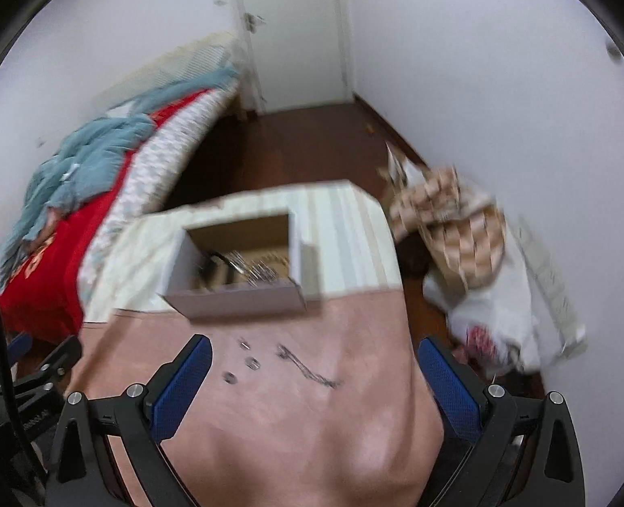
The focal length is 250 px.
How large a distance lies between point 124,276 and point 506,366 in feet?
3.011

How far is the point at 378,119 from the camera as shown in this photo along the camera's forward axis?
1.639 m

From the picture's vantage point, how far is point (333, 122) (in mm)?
1735

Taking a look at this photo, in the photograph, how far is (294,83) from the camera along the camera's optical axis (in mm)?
1883

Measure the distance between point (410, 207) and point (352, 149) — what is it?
94.6cm

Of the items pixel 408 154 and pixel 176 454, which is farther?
pixel 408 154

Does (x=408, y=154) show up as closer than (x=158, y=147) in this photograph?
No

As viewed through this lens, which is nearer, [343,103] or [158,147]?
[158,147]

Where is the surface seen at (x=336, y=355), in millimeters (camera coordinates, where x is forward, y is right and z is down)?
(273, 28, 118)

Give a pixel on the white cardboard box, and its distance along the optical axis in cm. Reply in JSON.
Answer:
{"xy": [240, 300], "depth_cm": 28.5}

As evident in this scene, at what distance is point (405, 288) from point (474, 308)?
27.2 cm

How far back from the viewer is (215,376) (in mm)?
267

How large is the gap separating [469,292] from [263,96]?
2.247 m

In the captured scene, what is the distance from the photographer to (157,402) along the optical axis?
0.056 metres

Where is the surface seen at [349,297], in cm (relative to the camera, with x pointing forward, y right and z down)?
(31.9, 4.9, 5.7)

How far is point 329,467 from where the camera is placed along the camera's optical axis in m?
0.190

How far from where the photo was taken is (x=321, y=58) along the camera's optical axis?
1.705 metres

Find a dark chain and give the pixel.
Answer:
[306, 372]

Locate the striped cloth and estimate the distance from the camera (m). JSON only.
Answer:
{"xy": [349, 241], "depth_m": 0.375}

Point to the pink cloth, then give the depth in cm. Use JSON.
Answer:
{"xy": [337, 415], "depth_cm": 22.8}

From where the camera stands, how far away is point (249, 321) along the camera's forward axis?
1.023ft
